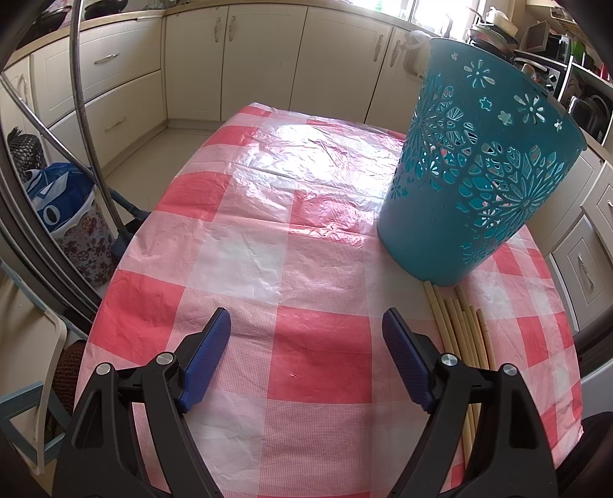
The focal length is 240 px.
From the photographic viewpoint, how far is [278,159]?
0.232 meters

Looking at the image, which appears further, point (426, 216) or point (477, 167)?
point (426, 216)

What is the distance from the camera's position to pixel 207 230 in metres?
0.158

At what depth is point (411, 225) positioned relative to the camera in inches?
5.93

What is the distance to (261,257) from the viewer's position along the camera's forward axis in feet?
0.504

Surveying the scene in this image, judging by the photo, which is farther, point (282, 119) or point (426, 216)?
point (282, 119)

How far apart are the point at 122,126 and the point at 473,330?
4.410ft

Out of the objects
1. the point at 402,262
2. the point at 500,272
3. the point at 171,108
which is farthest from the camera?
the point at 171,108

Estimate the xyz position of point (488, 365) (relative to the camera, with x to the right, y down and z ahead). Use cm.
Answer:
(14.3, 9.1, 12.5)

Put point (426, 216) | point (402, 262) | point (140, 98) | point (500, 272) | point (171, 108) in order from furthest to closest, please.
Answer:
point (171, 108) > point (140, 98) > point (500, 272) > point (402, 262) > point (426, 216)

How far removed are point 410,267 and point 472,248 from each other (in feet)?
0.172

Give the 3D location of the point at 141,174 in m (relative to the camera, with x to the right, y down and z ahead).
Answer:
(-0.748, -0.343, 0.849)

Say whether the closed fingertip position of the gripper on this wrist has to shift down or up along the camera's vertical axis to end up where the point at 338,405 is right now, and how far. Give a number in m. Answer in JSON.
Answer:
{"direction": "down", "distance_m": 0.046}

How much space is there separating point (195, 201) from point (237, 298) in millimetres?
94

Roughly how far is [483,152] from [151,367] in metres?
0.172

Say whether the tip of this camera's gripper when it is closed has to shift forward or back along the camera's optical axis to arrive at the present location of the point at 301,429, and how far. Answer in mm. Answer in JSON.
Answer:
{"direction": "back", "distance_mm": 39}

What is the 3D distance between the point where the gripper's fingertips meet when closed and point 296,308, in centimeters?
0.7

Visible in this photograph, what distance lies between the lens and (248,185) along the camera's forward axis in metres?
0.196

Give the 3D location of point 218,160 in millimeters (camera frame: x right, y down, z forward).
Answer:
(-87, -89, 213)

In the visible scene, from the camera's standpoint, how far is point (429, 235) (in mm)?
141

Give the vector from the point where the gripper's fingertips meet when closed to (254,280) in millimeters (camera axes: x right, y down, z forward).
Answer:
(-31, -15, 11)

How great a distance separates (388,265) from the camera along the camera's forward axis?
17.2 centimetres

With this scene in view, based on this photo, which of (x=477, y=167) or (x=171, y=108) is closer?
(x=477, y=167)

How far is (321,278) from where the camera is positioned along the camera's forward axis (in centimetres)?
15.3

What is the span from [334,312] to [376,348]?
34mm

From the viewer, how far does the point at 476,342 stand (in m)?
0.134

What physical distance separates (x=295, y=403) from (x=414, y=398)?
0.059 metres
